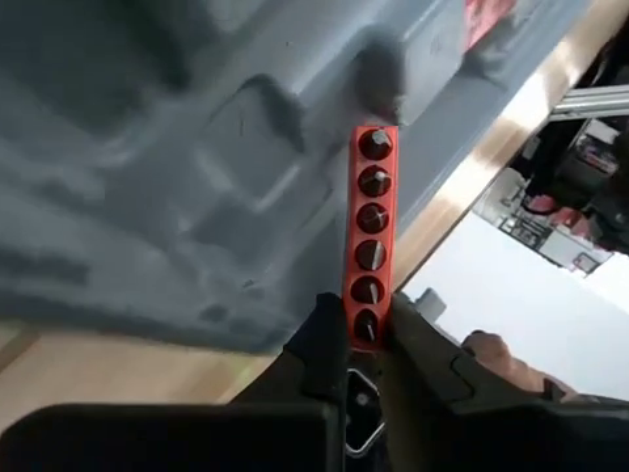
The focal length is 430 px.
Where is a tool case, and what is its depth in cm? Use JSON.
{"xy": [92, 171], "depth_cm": 6.3}
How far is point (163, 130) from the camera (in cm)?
6.8
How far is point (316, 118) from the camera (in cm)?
9.4
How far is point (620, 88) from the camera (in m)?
0.406
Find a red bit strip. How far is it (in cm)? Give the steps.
Location: (370, 236)
Endpoints: (364, 351), (375, 127)
Apparent size = sqrt((375 - 364)**2 + (351 - 127)**2) = 224 px
Real size ~ 4.9 cm
Depth = focal length * real size / apparent size = 430 * 4.9 / 224 = 9.4 cm
